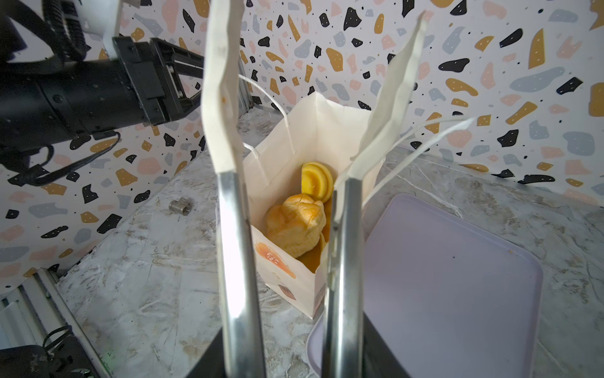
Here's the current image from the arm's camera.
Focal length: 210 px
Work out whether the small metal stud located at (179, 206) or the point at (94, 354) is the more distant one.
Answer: the small metal stud located at (179, 206)
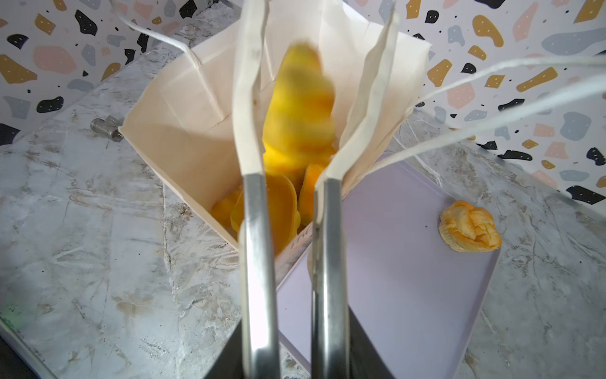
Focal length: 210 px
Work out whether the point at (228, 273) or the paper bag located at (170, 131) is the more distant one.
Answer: the point at (228, 273)
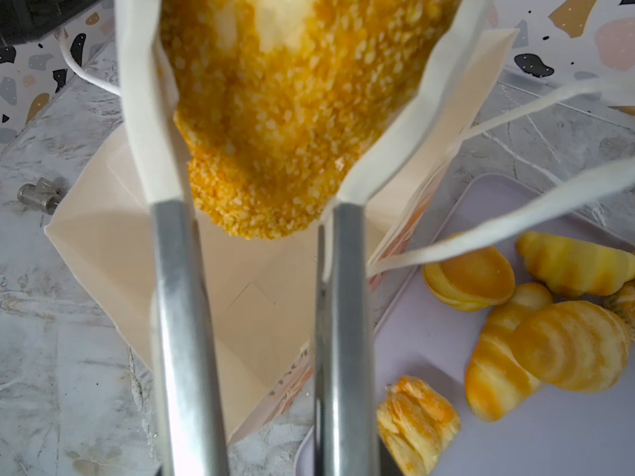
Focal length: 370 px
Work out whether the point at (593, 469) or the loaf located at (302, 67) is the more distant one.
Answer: the point at (593, 469)
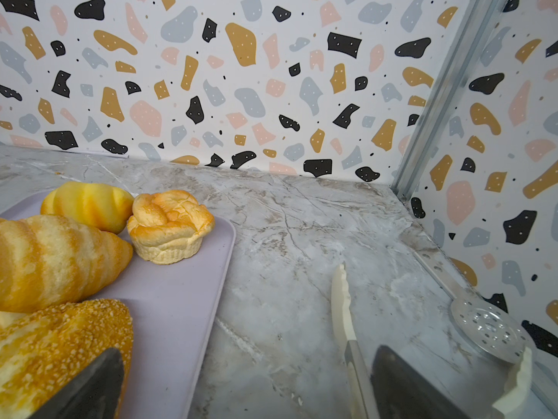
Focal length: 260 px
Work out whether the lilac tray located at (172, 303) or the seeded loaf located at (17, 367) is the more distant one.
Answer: the lilac tray
